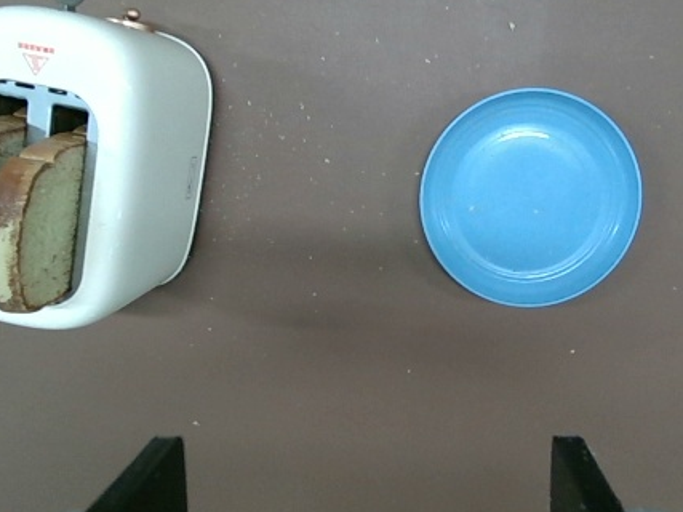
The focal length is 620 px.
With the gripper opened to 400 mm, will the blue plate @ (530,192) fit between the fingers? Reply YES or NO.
YES
